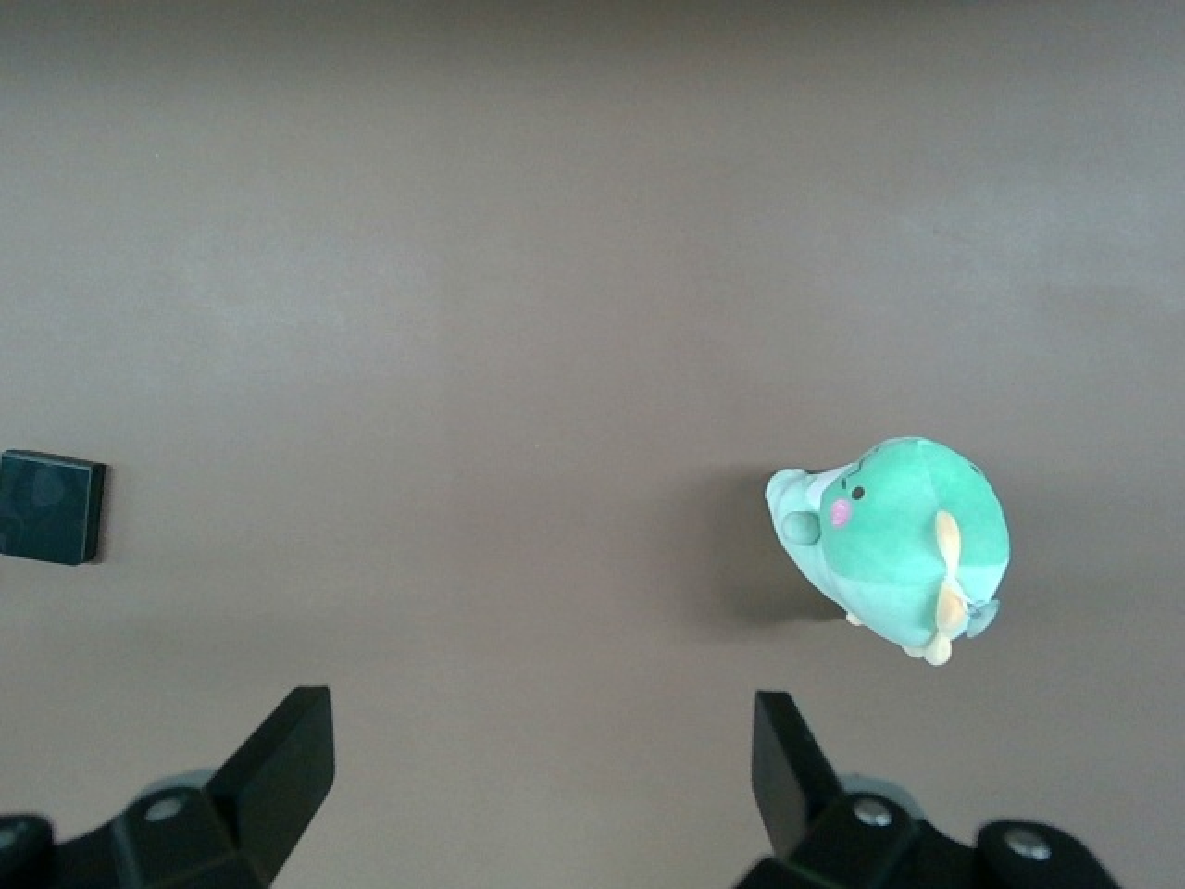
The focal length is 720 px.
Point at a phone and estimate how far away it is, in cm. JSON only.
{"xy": [50, 506], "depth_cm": 56.8}
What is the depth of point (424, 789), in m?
0.601
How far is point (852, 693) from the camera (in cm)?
58.9
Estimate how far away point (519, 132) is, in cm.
54.7
